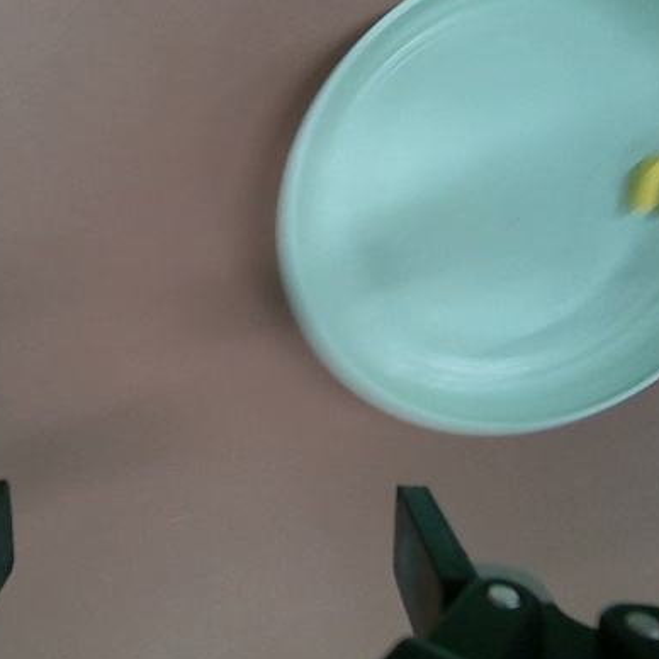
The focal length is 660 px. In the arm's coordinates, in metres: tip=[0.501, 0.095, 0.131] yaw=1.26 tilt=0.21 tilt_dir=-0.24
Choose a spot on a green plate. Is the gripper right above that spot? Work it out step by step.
Green plate: pixel (476, 275)
Spot straight below the gripper: (219, 297)
Offset right in the image: about 0.113 m
Offset up in the image: about 0.009 m
Image right, in the arm's axes = (cos(yaw), sin(yaw)) = (cos(1.26), sin(1.26)) = (0.306, 0.952)
Image up, in the arm's axes = (-sin(yaw), cos(yaw)) = (-0.952, 0.306)
Move = offset right * image right + offset up * image up = 0.113 * (0.306, 0.952) + 0.009 * (-0.952, 0.306) = (0.026, 0.110) m
Goal = tip + move = (0.501, 0.095) + (0.026, 0.110) = (0.527, 0.205) m
Length of the move = sqrt(0.026^2 + 0.110^2) = 0.113 m
Lined up (within 0.02 m)? 0.113 >= 0.02, so no
